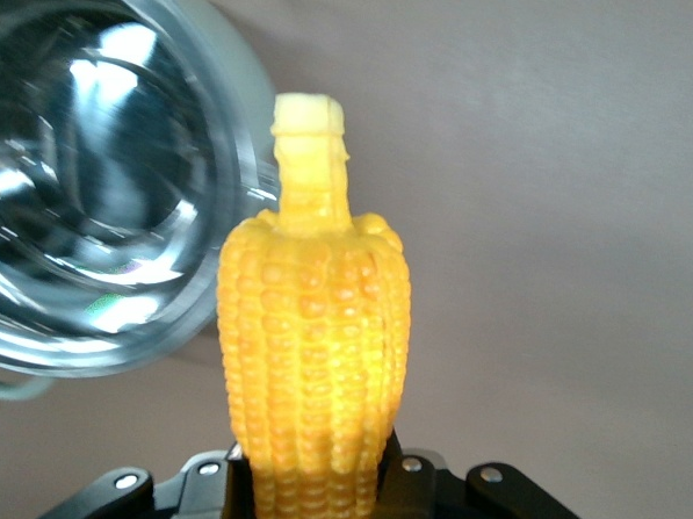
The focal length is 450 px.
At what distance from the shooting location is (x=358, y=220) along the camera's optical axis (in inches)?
4.89

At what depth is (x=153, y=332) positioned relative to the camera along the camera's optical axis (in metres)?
0.28

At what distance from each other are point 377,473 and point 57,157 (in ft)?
1.08

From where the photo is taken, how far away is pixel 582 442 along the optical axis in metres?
0.45

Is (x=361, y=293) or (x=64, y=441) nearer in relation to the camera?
(x=361, y=293)

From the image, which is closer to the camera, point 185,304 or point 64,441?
point 185,304

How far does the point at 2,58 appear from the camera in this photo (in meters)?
0.29

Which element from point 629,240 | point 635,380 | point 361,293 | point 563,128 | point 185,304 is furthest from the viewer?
point 635,380

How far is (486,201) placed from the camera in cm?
36.6

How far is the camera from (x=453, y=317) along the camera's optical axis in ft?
1.32

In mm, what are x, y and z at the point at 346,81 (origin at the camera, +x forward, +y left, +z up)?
(336, 0, 133)

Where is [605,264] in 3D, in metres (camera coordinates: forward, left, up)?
(0.382, -0.223, -0.004)

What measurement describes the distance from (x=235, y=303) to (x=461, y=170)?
0.28m

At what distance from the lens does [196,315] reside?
0.886ft

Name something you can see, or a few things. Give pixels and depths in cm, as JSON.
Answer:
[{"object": "corn", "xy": [313, 365], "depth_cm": 10.8}]

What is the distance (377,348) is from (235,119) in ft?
0.53

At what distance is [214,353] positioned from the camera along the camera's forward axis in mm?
420

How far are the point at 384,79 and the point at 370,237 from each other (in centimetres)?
25.5
